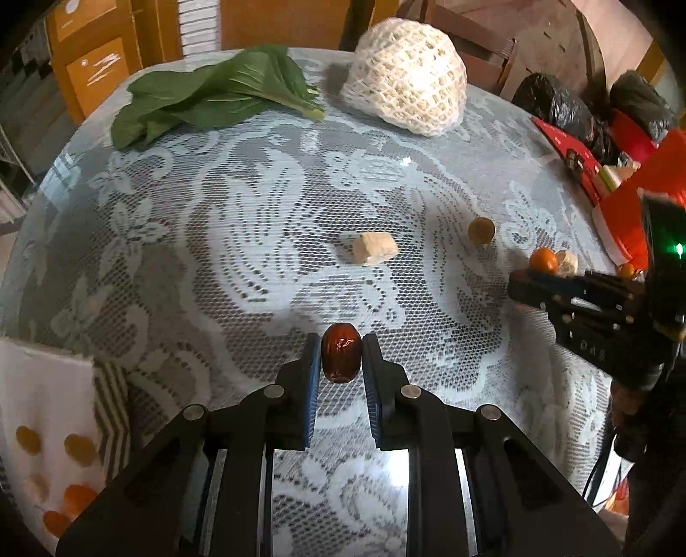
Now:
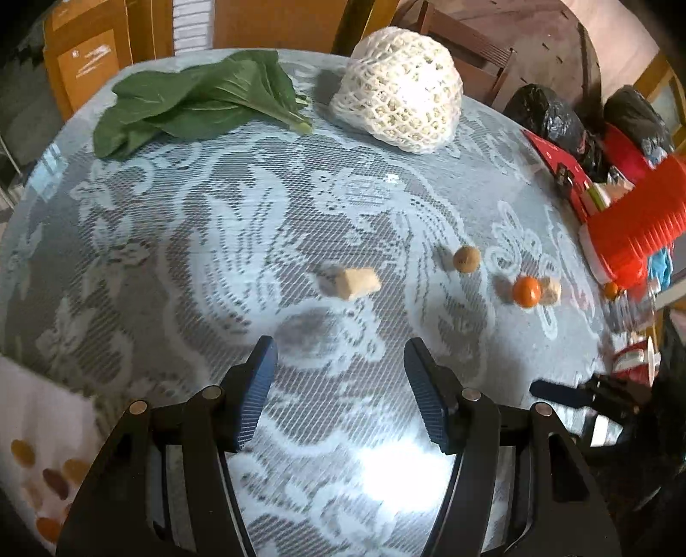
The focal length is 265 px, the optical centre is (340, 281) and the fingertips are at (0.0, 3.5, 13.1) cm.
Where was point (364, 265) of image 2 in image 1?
[381, 236]
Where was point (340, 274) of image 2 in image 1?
[358, 239]
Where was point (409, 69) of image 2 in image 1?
[412, 55]
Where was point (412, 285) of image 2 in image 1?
[429, 256]
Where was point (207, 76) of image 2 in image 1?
[221, 70]
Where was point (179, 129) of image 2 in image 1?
[197, 118]
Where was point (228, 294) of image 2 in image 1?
[246, 265]
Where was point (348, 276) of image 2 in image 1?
[365, 238]
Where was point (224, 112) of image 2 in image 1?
[238, 102]
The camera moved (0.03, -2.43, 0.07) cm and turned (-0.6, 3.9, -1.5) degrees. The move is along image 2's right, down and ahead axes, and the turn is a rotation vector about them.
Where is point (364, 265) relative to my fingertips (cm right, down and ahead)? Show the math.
In image 1: (381, 236)
Lens distortion: small
Corrected for the turn = (381, 236) rotated by (0.6, -3.9, 1.5) degrees = (364, 234)
Disparity in y = 234 − 265 = -31 px
Pixels from centre = 234 − 281 = -47 px
Depth = (focal length × move down − pixels from centre × move ahead) ÷ disparity = (265 × (-2.43) − (-47) × 0.07) ÷ (-31) = (-643.95 − (-3.29)) ÷ (-31) = -640.66 ÷ (-31) = 20.7 cm
Right of the camera = (x − centre x) × depth ÷ focal length = (364 − 340) × 20.7 ÷ 265 = 1.9 cm
Down from the camera = (y − centre y) × depth ÷ focal length = (265 − 281) × 20.7 ÷ 265 = -1.2 cm
Offset = (right, down, depth) − fingertips = (1.9, -1.2, 20.7) − (0.0, 3.5, 13.1) = (1.9, -4.7, 7.6) cm
Between the fingers? no
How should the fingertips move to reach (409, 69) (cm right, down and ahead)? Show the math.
In image 1: (412, 55)
Lens distortion: too large to triangulate
Depth by eye ≈ 19.3 cm
Right of the camera ≈ 6.9 cm
Down from the camera ≈ -21.0 cm
Offset = (right, down, depth) − fingertips = (6.9, -21.0, 19.3) − (0.0, 3.5, 13.1) = (6.9, -24.5, 6.2) cm
Between the fingers? no
